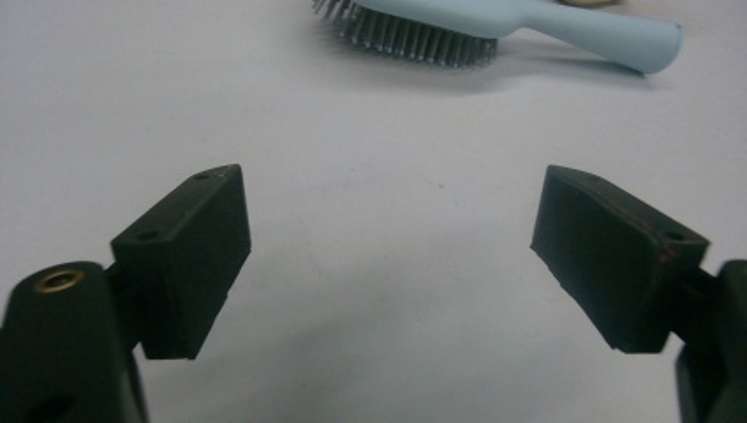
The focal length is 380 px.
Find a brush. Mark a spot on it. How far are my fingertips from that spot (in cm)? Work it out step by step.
Where the fingertips would meet: pixel (390, 195), depth ≈ 10.8 cm
Brush: pixel (444, 32), depth ≈ 21.5 cm
Ahead = object depth - fingertip depth = 21.5 - 10.8 = 10.7 cm
Right of the fingertips ≈ 3.5 cm
Down from the fingertips ≈ -9.6 cm
Straight-line distance = √(ahead² + right² + down²) = √(10.7² + 3.5² + (-9.6)²) = 14.8 cm
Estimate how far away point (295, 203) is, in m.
0.153
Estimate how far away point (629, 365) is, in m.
0.135
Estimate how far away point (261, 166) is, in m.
0.161
